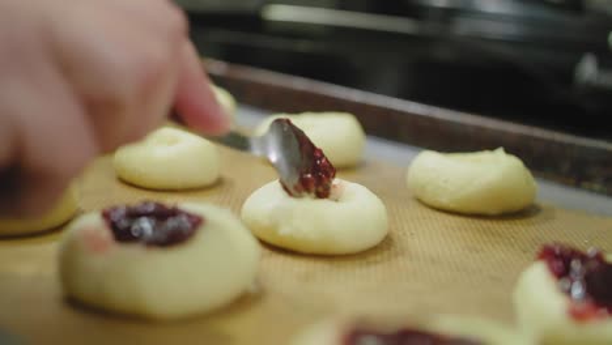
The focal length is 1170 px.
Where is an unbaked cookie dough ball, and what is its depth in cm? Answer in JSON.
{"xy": [158, 260], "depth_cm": 35.5}
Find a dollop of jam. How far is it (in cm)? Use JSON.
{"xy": [151, 224], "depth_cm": 37.0}
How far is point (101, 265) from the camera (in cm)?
35.7
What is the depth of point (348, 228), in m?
0.407
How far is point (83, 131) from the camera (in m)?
0.305
